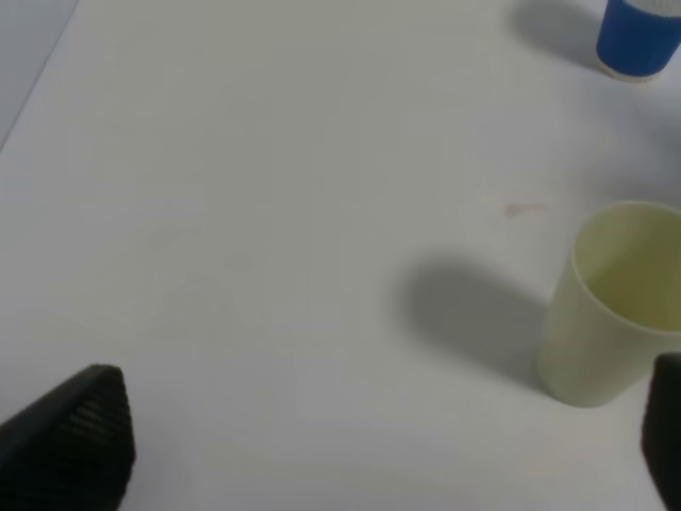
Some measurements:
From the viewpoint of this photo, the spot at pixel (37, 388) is 14 in away.
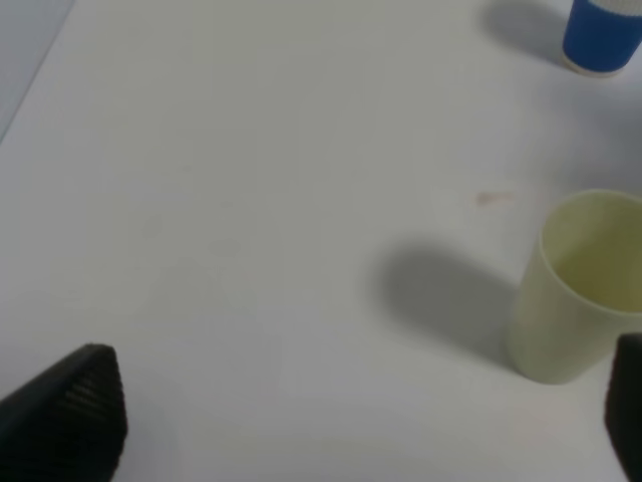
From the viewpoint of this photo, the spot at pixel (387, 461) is 13 in away.
